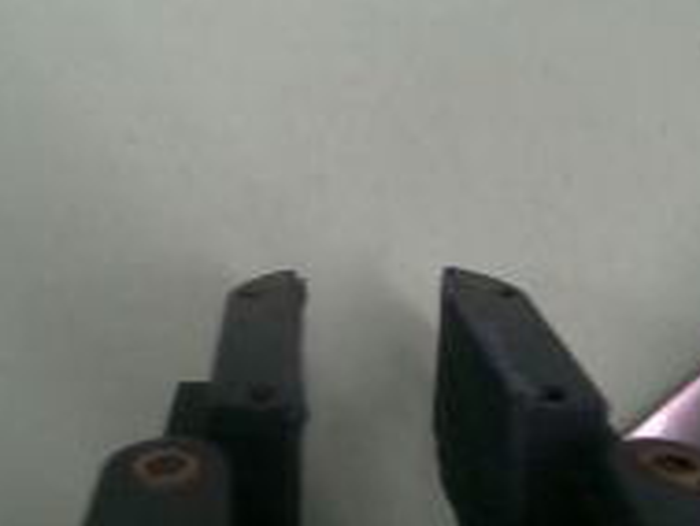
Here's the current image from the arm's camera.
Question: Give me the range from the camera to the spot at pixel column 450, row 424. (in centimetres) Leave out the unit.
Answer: 9.2

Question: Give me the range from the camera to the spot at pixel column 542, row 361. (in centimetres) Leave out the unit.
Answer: 8.0

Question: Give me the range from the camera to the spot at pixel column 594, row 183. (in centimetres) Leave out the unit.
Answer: 12.9

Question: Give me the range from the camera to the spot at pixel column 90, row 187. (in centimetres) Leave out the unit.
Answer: 13.2

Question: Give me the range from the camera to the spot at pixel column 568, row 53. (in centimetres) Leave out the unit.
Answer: 13.2

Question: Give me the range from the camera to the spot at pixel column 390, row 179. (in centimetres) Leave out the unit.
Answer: 13.1

